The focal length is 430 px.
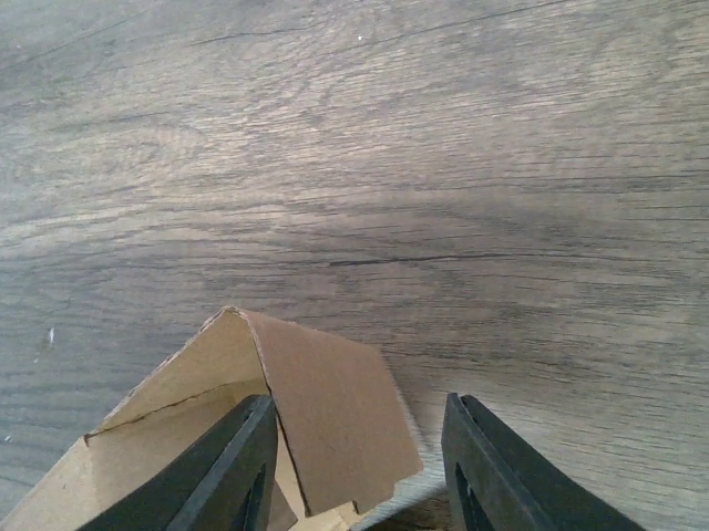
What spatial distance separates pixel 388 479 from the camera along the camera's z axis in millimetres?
127

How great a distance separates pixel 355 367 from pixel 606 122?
5.28 inches

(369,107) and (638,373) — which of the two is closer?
(638,373)

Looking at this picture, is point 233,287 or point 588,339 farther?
point 233,287

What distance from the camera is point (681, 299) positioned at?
0.476ft

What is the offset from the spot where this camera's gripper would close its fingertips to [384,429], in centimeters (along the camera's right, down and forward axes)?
(0.9, 2.0, 4.7)

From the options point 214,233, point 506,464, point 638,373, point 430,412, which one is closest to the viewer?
point 506,464

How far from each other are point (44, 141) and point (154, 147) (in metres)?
0.111

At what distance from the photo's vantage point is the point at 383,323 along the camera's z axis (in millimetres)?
183

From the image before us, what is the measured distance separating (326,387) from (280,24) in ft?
0.696

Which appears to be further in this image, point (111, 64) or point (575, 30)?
point (111, 64)

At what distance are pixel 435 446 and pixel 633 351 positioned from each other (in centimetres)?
7.8

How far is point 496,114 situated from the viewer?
0.601 ft

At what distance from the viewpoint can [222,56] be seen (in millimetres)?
254

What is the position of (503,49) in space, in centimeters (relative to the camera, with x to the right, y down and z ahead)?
(6.6, -9.5, 18.8)

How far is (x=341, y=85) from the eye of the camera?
21.7 centimetres

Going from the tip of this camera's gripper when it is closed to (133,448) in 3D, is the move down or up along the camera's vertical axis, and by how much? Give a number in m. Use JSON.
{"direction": "down", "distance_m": 0.025}

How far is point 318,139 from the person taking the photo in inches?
8.48

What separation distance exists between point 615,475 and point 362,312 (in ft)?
0.351

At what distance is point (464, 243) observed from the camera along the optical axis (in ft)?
0.581

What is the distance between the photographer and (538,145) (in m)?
0.174

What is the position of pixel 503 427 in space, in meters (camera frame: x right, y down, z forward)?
(0.026, 0.028, 0.075)

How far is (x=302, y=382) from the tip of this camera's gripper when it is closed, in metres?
0.020

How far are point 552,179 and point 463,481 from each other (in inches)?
5.08

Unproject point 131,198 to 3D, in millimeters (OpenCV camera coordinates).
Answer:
(-133, -40, 259)

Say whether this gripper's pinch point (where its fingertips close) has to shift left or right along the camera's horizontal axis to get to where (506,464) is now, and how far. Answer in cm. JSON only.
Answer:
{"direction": "right", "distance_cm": 2.1}

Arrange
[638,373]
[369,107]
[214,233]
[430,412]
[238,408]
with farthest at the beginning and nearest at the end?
[214,233], [369,107], [430,412], [638,373], [238,408]
